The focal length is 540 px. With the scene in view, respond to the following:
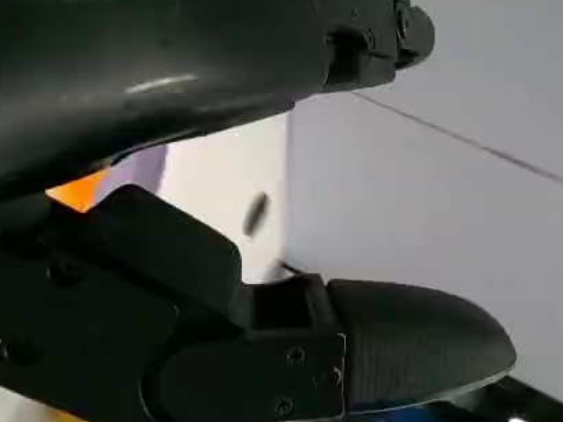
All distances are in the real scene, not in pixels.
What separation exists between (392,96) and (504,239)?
200 millimetres

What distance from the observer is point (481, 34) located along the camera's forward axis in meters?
0.43

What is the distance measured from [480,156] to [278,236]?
29.8 cm

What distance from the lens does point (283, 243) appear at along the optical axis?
2.491 ft

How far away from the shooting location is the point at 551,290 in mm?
577

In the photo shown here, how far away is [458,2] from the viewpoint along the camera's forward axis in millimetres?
430

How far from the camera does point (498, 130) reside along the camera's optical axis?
482mm

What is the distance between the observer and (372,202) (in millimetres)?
633

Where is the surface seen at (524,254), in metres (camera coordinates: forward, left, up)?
(0.563, -0.264, -0.048)

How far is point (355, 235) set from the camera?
2.261ft

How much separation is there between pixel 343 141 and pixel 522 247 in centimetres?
22.7

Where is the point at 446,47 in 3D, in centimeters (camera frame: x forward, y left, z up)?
(45.9, -14.3, 14.3)

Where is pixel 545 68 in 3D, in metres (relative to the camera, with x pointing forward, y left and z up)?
(0.422, -0.215, 0.117)

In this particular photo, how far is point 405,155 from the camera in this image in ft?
1.84

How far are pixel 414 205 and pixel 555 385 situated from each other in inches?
13.26

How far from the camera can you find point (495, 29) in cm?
42.5

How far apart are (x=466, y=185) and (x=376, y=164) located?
101 millimetres
